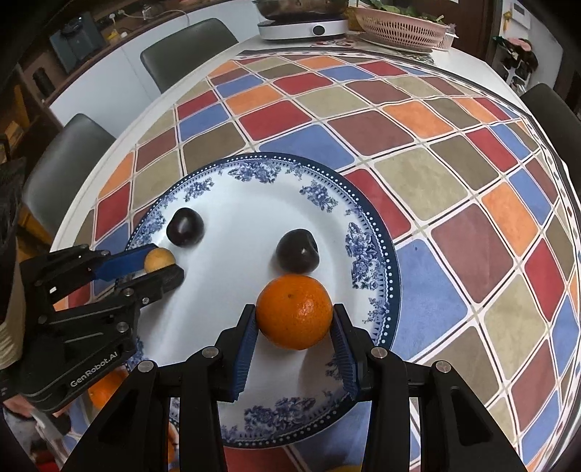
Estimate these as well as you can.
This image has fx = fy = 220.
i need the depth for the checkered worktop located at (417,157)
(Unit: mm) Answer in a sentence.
The camera sees the checkered worktop located at (417,157) at a depth of 173 millimeters.
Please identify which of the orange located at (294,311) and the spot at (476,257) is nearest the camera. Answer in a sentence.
Between the orange located at (294,311) and the spot at (476,257), the one closer to the camera is the orange located at (294,311).
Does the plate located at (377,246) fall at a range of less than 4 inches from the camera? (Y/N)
N.
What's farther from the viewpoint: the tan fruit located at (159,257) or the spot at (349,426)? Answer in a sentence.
Of the tan fruit located at (159,257) and the spot at (349,426), the more distant from the viewpoint is the tan fruit located at (159,257).
